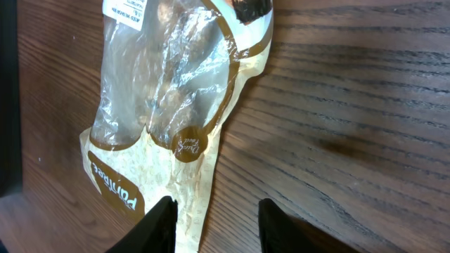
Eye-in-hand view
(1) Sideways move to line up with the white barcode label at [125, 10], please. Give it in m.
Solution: Left 0.061 metres.
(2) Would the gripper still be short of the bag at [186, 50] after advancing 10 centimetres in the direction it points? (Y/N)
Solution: N.
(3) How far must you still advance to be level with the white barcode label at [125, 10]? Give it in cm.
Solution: 8.5 centimetres.
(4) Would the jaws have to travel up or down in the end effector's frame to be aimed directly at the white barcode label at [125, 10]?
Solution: Up.
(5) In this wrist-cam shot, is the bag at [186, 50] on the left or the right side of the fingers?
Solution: Left.
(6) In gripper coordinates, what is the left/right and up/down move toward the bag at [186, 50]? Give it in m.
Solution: Left 0.021 metres; up 0.057 metres.
